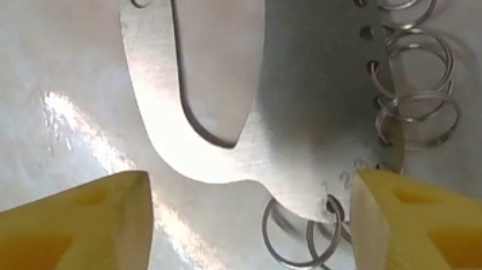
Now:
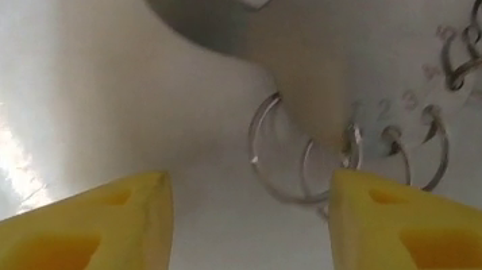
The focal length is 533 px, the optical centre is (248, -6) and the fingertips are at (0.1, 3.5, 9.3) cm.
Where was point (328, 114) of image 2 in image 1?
[310, 197]
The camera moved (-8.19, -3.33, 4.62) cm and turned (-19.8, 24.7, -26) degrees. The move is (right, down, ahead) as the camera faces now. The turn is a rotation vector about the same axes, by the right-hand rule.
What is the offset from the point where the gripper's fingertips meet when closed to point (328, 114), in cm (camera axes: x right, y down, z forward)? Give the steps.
Match in image 1: (310, 197)
Lens distortion: small
Without the rotation = (310, 197) rotated by (19.8, -24.7, 26) degrees = (27, -32)
Disparity in x = 27 - 328 = -301 px
Pixels from centre = 27 - 248 = -221 px
Depth = (focal length * move right - pixels from centre * move ahead) / disparity = (533 * (-8.19) - (-221) * 4.62) / (-301) = (-4365.27 - (-1021.02)) / (-301) = -3344.25 / (-301) = 11.1 cm
Right of the camera = (x - centre x) * depth / focal length = (328 - 248) * 11.1 / 533 = 1.7 cm
Down from the camera = (y - centre y) * depth / focal length = (114 - (-6)) * 11.1 / 533 = 2.5 cm
Offset = (right, down, depth) - fingertips = (1.7, 2.5, 11.1) - (0.1, 3.5, 9.3) = (1.6, -1.0, 1.8) cm
Between the fingers? no
